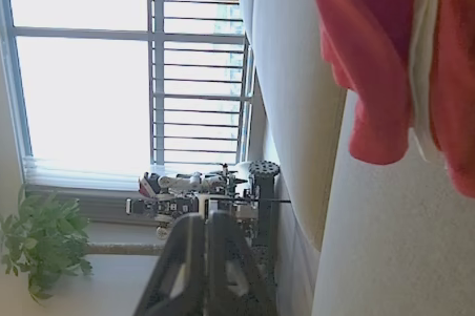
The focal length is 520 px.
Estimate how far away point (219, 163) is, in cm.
470.3
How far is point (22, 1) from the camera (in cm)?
411.3
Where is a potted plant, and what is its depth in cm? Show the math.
Position in the image: (46, 243)
Endpoints: (56, 196), (89, 275)
Size in pixels = sqrt((89 - 56)^2 + (275 - 196)^2) = 86 px
True size ≈ 69.1 cm
Distance from the camera = focal length * true size / size in pixels = 520 * 69.1 / 86 = 417.8 cm
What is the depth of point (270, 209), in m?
3.30
